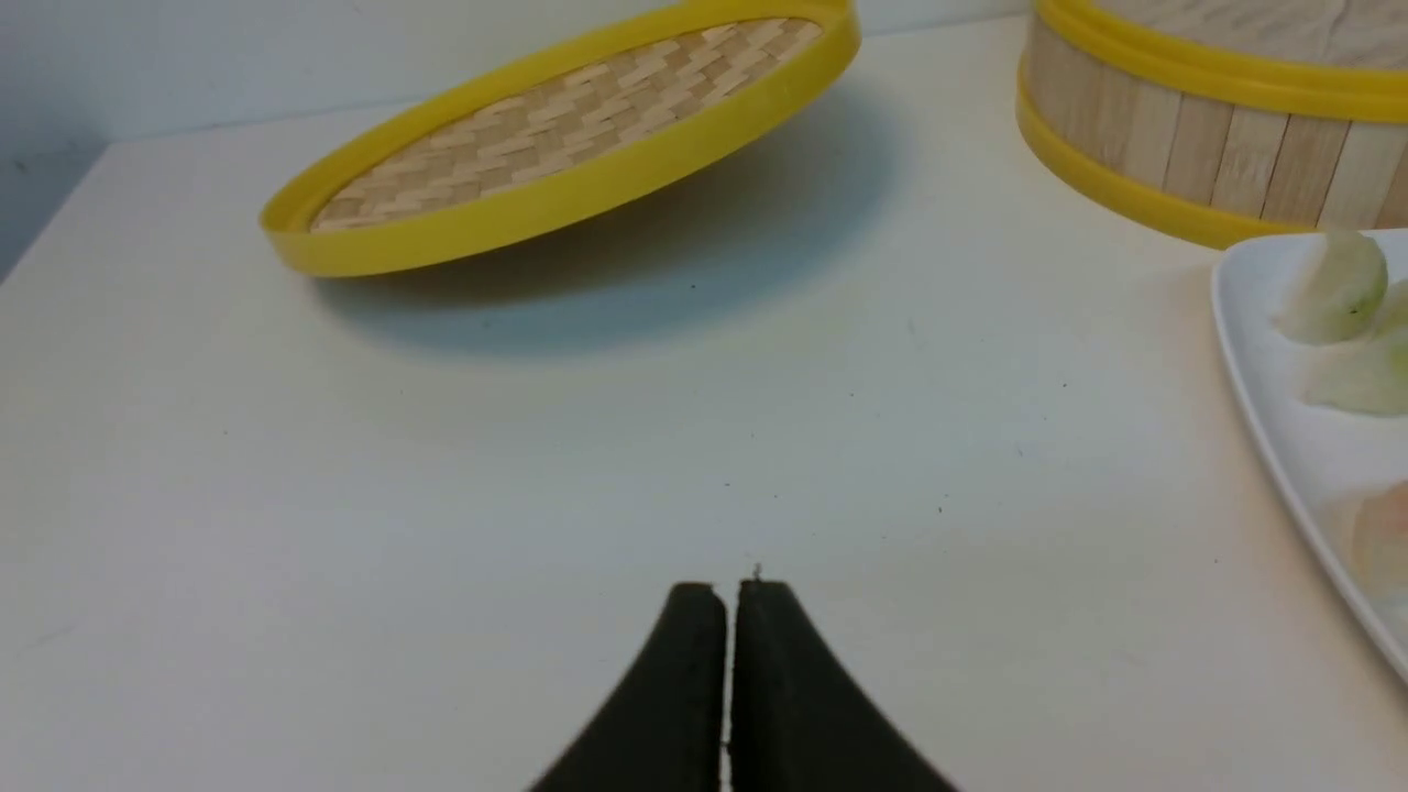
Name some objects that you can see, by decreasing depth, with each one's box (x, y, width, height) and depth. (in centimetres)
1. yellow bamboo steamer lid: [260, 0, 599, 277]; 43.3 cm
2. yellow bamboo steamer: [1018, 0, 390, 248]; 34.5 cm
3. pale green dumpling: [1278, 231, 110, 113]; 30.7 cm
4. white plate: [1212, 230, 196, 451]; 28.4 cm

